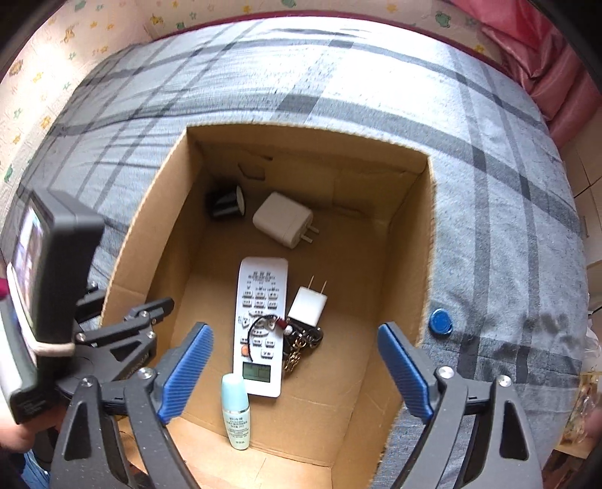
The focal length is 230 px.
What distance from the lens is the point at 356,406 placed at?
0.19 meters

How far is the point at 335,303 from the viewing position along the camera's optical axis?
8.82 inches

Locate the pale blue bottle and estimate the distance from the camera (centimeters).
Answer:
[235,412], 17.1 centimeters

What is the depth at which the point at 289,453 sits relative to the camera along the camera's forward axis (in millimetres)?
182

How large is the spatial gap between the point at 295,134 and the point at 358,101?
0.24m

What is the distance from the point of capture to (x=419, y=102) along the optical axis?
0.980 feet

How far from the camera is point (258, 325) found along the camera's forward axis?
20.4 cm

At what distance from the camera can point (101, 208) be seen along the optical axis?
302 millimetres

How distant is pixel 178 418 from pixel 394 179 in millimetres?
331

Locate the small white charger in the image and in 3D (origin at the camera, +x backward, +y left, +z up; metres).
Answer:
(309, 306), at (-0.202, -0.011, -0.040)

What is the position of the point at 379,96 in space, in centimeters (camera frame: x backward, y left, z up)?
(-30.6, -14.3, 28.3)

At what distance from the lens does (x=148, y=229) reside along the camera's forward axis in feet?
0.53

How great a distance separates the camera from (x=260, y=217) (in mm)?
233

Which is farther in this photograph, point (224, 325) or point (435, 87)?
point (435, 87)

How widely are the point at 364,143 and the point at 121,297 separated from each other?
0.22 metres

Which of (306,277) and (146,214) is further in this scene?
(306,277)

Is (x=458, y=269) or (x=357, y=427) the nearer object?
(x=357, y=427)

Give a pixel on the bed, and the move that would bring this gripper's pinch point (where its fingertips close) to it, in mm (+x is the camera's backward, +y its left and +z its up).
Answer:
[489,188], offset (-114, -286, 145)

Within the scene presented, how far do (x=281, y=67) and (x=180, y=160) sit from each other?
1.186 ft

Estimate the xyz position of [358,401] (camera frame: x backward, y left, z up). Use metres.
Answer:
(-0.185, -0.059, -0.134)

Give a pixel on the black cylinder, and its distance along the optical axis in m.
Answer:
(226,203), 0.237 m

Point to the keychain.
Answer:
[297,340]

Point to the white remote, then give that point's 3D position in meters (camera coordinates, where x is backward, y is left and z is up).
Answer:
(260, 323), at (-0.205, 0.034, -0.057)
